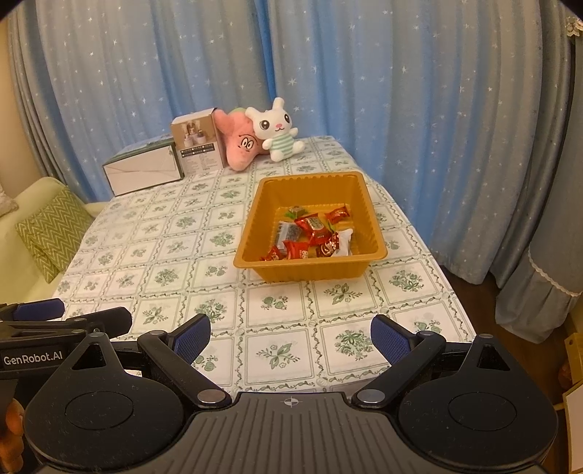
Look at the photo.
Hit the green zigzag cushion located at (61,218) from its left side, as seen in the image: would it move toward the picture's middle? yes
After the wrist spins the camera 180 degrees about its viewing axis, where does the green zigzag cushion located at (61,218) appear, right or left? right
